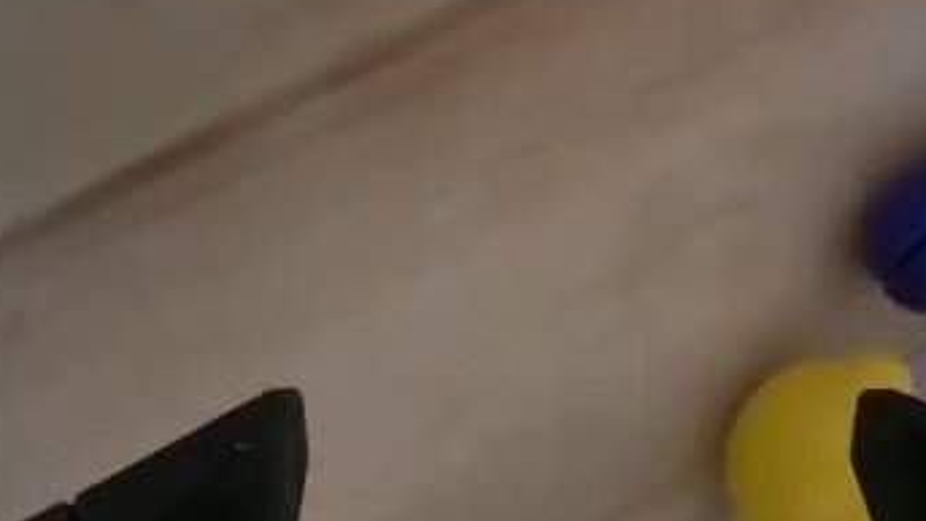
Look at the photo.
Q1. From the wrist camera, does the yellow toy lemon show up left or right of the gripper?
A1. Right

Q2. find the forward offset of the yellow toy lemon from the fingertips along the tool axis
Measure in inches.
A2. Approx. 2.9 in

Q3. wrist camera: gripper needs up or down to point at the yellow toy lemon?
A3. Down

